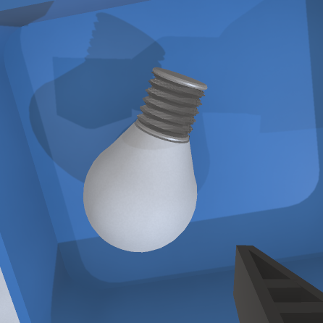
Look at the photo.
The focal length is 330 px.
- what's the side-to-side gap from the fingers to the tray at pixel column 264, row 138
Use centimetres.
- 7.7 cm to the right.
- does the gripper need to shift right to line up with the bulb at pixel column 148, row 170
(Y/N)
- Y.
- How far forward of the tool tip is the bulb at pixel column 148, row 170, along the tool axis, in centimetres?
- 5.4 cm.
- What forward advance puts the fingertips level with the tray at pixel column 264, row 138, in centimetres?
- 9.7 cm.
